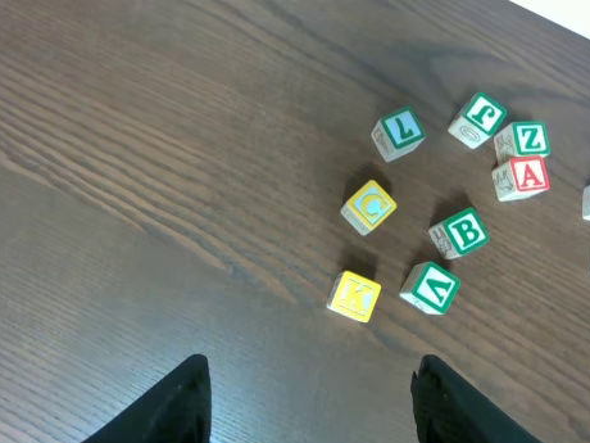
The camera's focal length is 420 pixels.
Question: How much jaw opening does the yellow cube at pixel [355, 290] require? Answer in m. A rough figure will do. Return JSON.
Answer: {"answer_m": 0.03}

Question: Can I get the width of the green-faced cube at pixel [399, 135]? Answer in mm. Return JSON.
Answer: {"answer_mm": 39}

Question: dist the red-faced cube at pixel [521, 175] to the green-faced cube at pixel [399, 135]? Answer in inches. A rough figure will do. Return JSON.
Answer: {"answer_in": 4}

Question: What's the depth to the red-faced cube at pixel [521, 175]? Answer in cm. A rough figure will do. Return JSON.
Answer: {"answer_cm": 34}

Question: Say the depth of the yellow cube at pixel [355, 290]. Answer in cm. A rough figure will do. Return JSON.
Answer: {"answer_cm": 31}

